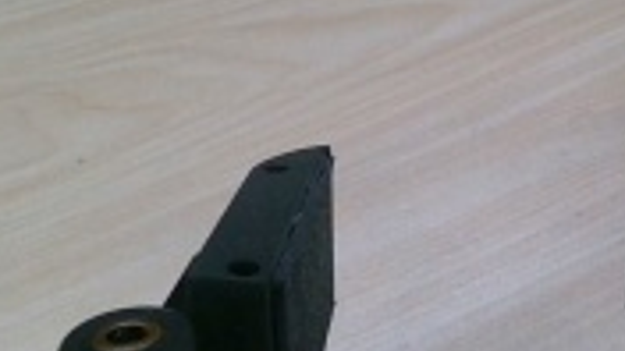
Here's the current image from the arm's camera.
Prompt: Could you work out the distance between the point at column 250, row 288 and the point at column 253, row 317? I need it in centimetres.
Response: About 0.3 centimetres.

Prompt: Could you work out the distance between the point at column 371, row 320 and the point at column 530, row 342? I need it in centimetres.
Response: About 3.7 centimetres.

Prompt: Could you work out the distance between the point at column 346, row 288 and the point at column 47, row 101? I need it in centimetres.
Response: About 10.3 centimetres.

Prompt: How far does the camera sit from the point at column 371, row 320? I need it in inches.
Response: 7.0 inches, roughly.

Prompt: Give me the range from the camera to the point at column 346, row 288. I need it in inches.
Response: Around 7.2 inches.

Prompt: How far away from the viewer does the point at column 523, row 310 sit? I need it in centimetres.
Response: It's 17.6 centimetres away.

